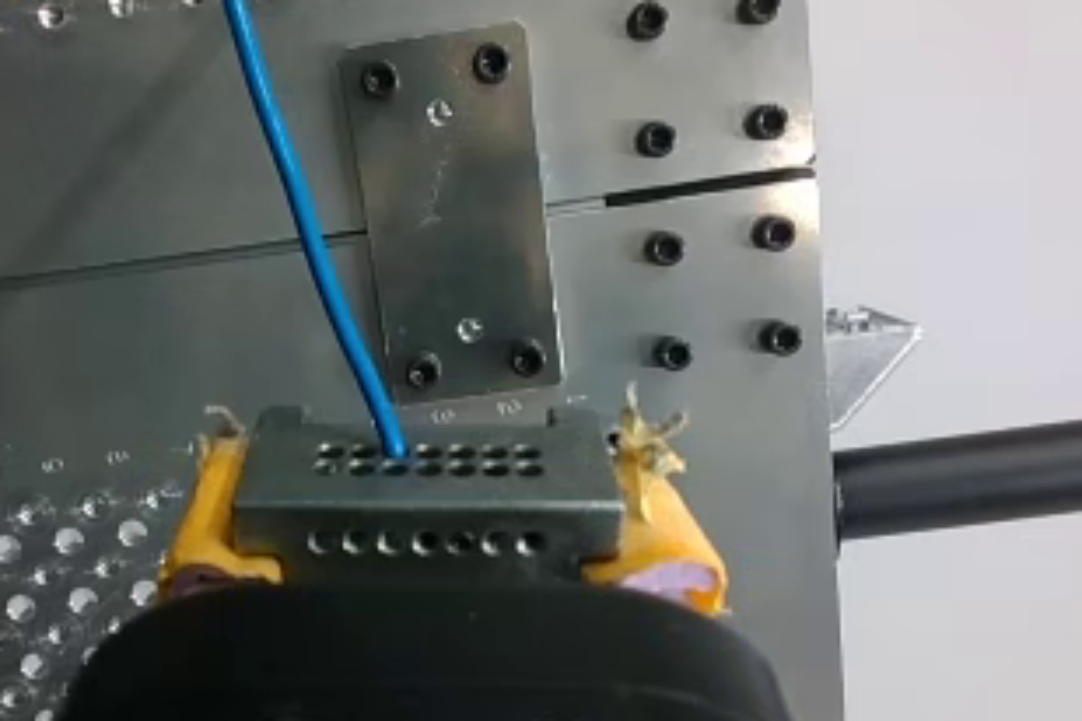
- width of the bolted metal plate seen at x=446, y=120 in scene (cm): 4.8
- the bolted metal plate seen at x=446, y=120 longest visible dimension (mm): 99
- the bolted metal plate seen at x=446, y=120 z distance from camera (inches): 11.4
